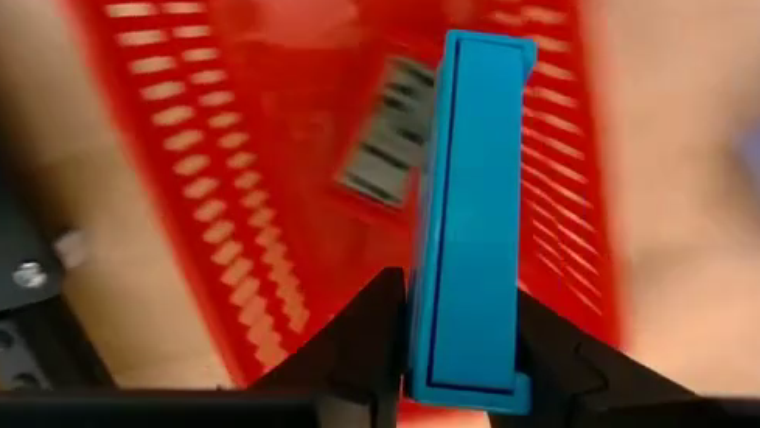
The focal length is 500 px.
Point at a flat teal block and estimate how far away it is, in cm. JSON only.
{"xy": [468, 167], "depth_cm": 7.4}
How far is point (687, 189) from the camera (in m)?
0.184
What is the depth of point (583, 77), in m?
0.115
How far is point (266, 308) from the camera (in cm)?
16.9
